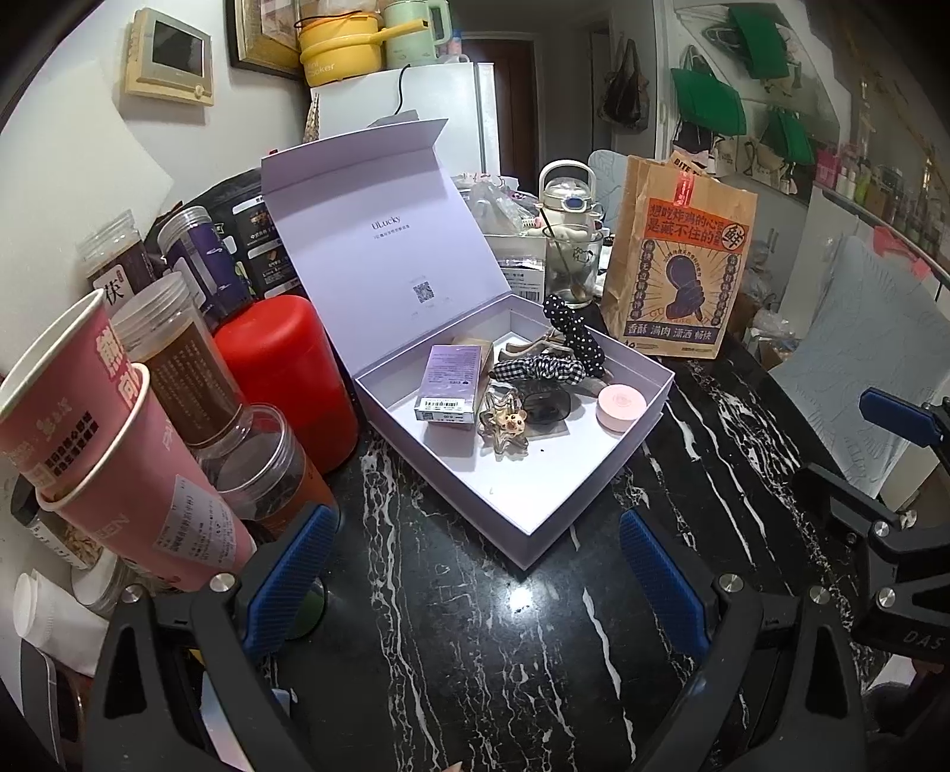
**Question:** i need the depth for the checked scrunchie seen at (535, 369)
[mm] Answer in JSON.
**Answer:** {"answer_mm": 350}

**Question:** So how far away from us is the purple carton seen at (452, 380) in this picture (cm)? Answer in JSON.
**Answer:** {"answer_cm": 32.5}

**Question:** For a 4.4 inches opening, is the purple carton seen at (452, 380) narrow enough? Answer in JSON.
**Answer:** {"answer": true}

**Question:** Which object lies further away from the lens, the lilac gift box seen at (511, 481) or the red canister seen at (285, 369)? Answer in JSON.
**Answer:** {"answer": "lilac gift box"}

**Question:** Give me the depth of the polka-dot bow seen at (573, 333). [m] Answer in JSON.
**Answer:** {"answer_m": 0.338}

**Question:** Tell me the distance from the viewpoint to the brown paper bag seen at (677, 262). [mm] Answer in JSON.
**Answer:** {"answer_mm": 336}

